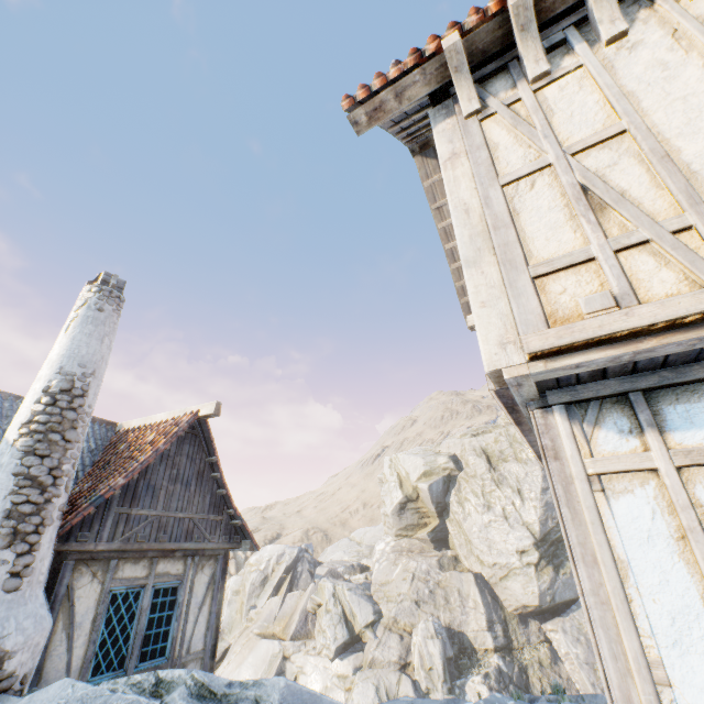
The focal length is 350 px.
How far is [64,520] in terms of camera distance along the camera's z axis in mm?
5617

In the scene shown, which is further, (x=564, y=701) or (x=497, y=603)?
(x=497, y=603)

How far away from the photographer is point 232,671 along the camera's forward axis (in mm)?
24812

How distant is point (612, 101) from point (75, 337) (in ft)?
26.4

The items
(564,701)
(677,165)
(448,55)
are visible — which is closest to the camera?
(677,165)

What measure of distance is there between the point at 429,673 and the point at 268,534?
119 ft

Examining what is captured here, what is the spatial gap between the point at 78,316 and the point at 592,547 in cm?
820

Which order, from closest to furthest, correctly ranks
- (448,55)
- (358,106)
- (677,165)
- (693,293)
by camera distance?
(693,293) < (677,165) < (448,55) < (358,106)

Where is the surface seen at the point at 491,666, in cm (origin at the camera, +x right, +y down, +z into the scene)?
(892, 2013, 2256)

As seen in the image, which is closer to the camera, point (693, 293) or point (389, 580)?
point (693, 293)

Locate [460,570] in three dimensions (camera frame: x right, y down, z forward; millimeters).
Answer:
(9066, 18270, 29453)

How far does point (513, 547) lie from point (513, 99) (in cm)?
3183

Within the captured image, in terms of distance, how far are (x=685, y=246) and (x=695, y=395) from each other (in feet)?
2.87

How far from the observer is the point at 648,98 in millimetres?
2363

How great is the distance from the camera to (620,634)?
5.96 ft

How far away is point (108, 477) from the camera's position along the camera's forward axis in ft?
22.5

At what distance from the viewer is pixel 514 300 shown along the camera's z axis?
2227 millimetres

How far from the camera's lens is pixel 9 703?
4168mm

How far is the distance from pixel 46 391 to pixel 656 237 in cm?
788

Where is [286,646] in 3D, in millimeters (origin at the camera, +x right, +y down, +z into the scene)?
(-4811, 21630, 25875)

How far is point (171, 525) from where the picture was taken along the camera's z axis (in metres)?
7.45

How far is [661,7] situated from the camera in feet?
8.43

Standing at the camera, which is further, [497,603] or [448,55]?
[497,603]
